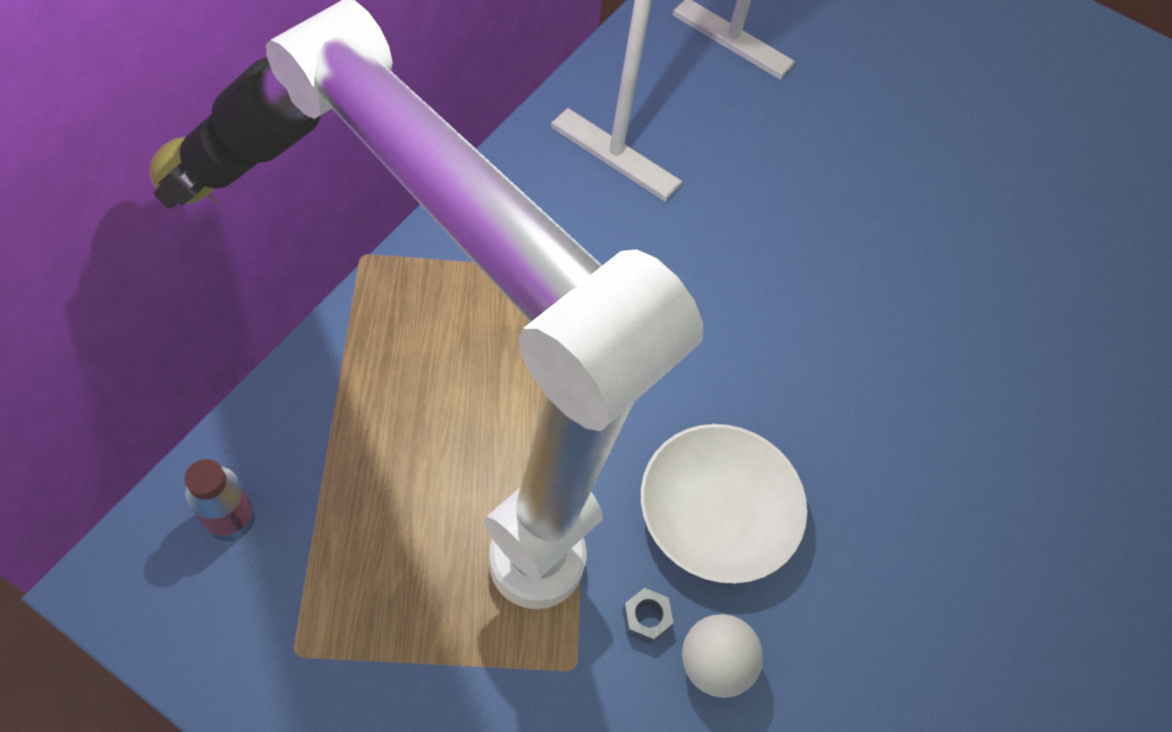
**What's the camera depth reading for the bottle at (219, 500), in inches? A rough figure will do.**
32 inches

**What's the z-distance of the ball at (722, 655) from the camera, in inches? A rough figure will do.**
32 inches

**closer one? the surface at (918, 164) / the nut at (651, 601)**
the nut at (651, 601)

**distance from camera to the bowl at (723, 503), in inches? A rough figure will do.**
37 inches

